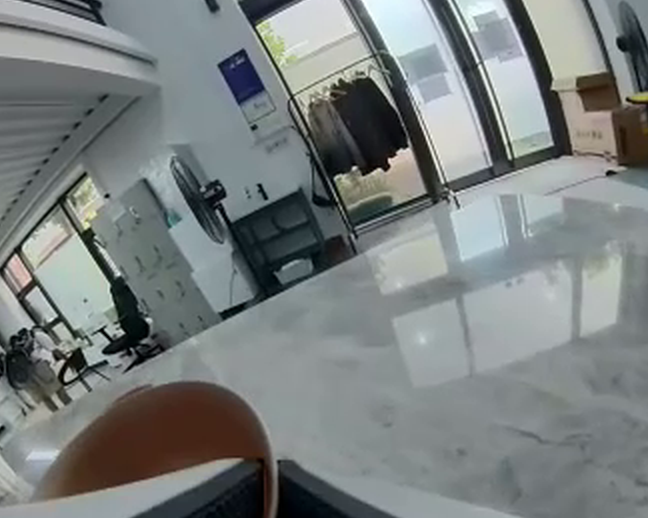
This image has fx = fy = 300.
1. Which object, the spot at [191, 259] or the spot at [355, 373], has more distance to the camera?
the spot at [191, 259]
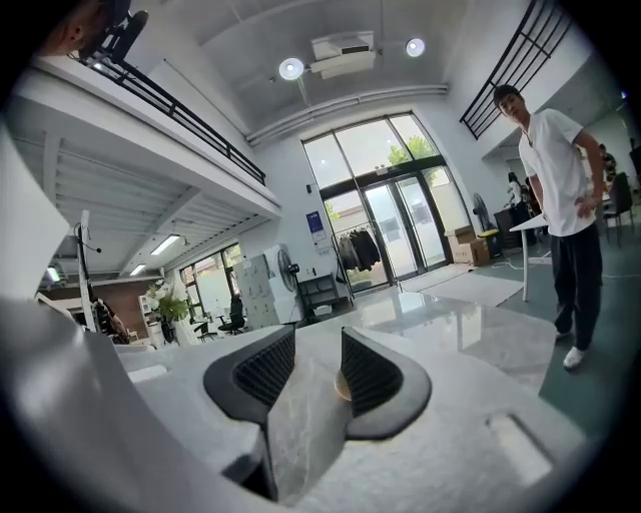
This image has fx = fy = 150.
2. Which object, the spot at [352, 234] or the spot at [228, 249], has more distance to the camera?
the spot at [228, 249]
